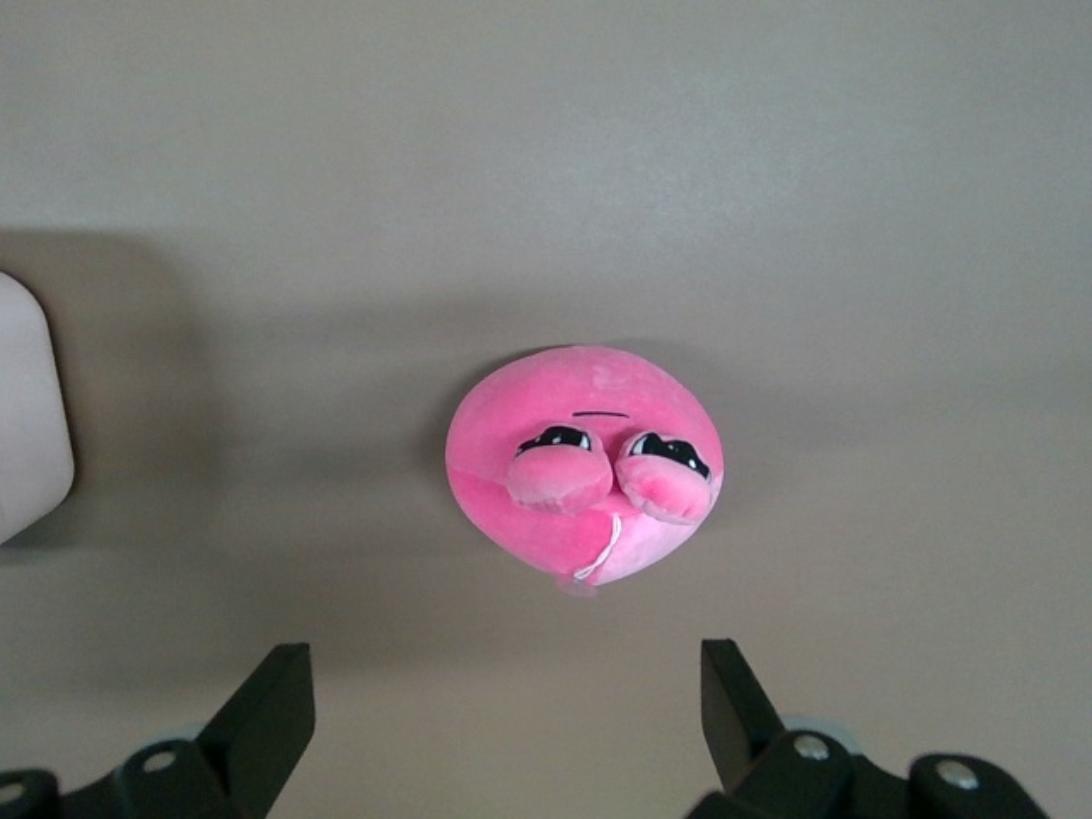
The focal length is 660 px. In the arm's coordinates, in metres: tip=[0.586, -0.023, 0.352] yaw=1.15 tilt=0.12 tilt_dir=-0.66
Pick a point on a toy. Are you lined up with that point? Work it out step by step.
Toy: at (586, 461)
Where the gripper would land: (536, 442)
Offset right in the picture: about 0.024 m
Offset up in the picture: about -0.006 m
Picture right, in the arm's axes = (cos(yaw), sin(yaw)) = (cos(1.15), sin(1.15)) = (0.408, 0.913)
Picture up, in the arm's axes = (-sin(yaw), cos(yaw)) = (-0.913, 0.408)
Move = offset right * picture right + offset up * picture up = 0.024 * (0.408, 0.913) + (-0.006) * (-0.913, 0.408) = (0.015, 0.019) m
Goal = tip + move = (0.586, -0.023) + (0.015, 0.019) = (0.601, -0.004) m
Length of the move = sqrt(0.015^2 + 0.019^2) = 0.024 m
Lined up (within 0.02 m)? 0.024 >= 0.02, so no
